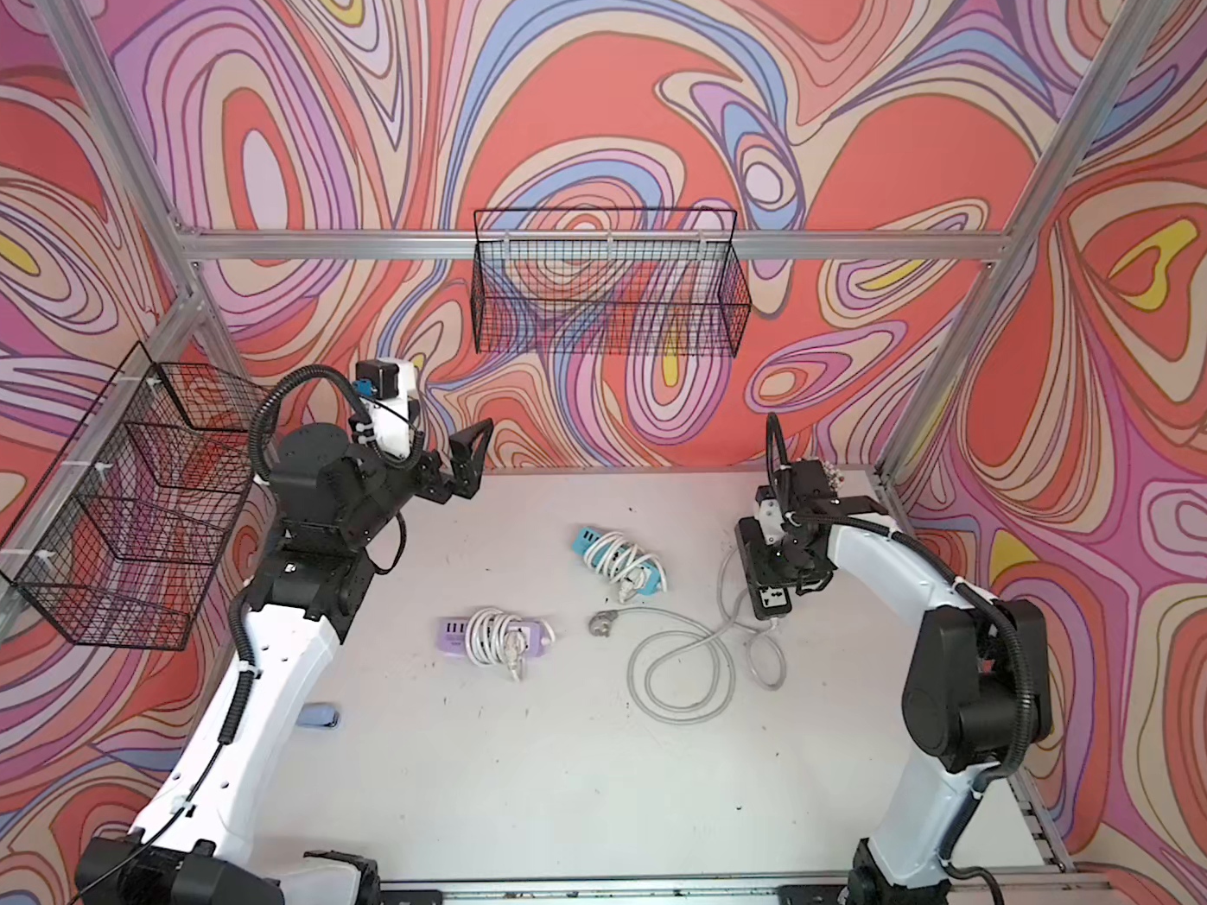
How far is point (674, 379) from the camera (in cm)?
111.9
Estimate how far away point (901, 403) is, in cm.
115.6
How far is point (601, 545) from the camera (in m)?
1.02
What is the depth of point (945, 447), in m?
1.10
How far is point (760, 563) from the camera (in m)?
0.87
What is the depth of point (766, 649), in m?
0.96
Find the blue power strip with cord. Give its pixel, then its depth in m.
(635, 573), 0.996 m
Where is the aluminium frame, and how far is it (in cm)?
(999, 245), 91.0 cm
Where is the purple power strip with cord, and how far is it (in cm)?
(493, 637), 91.9 cm
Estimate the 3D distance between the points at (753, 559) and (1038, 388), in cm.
45.9
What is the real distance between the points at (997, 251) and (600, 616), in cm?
78.6
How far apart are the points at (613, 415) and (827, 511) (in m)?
0.55
